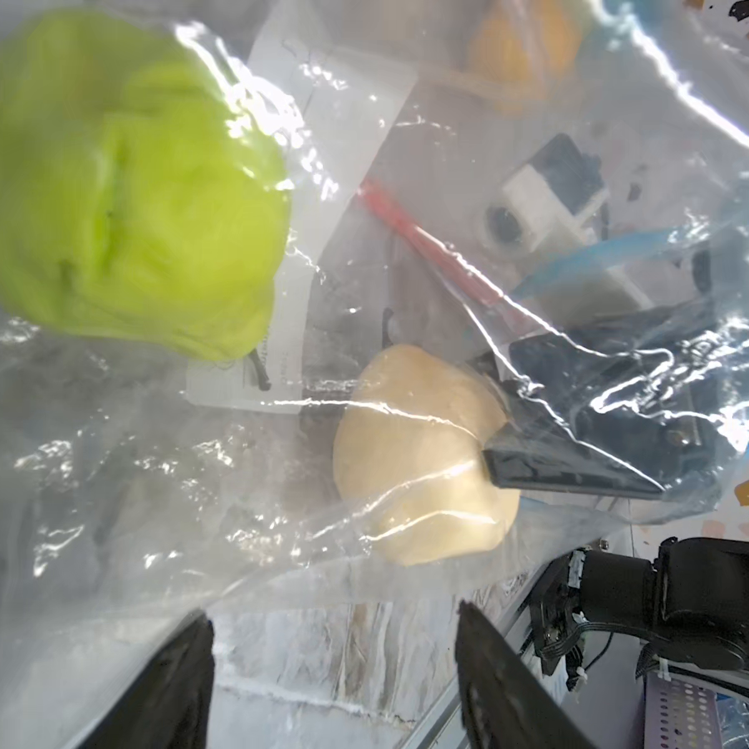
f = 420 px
1. On which side, left or right, of the fingers is the green pear?
left
2. Please estimate how far the green pear lies ahead of the gripper tips along its pointing axis. Use inches.
0.7 in
3. From the hand camera, give the green pear's vertical offset from the gripper centerline. Use inches.
3.0 in up
